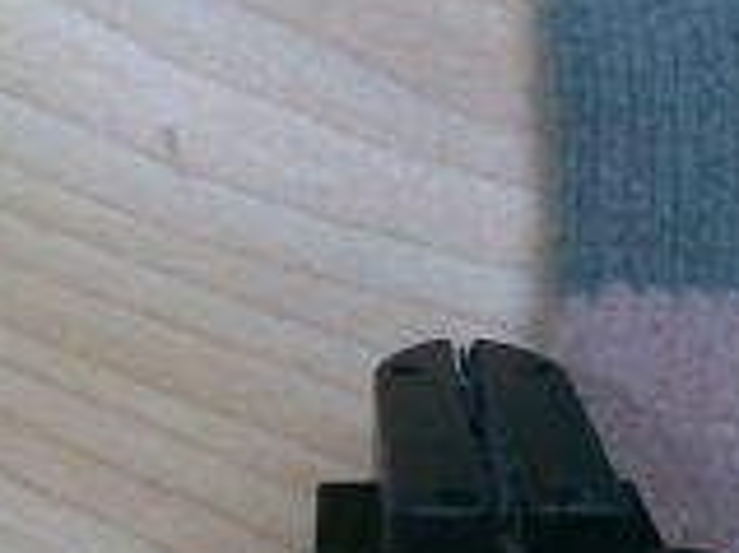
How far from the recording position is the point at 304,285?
0.128m

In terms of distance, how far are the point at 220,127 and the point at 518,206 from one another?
1.60 inches

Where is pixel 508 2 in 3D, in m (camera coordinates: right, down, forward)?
(0.019, -0.037, 0.140)

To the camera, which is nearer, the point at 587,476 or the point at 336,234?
the point at 587,476

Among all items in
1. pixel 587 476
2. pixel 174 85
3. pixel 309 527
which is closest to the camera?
pixel 587 476

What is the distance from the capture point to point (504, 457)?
3.25 inches

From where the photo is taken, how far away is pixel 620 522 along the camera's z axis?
0.240 ft

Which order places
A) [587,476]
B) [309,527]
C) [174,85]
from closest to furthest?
[587,476] → [309,527] → [174,85]

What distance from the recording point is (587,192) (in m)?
0.128

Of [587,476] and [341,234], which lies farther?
[341,234]

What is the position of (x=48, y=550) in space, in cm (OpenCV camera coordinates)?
(-3.8, 3.3, 11.8)

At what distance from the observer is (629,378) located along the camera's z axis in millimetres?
96

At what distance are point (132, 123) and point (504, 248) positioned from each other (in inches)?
2.06

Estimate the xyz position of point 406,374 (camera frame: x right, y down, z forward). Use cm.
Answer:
(0.4, 0.9, 9.5)

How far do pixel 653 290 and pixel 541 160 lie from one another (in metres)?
0.026

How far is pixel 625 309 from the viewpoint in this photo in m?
0.110

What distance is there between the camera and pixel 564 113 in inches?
5.18

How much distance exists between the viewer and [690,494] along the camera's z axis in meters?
0.092

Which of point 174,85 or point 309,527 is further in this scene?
point 174,85

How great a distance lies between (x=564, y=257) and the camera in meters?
0.125

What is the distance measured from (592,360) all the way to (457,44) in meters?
0.057

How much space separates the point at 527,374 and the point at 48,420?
63 millimetres

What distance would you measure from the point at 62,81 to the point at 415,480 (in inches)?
3.47
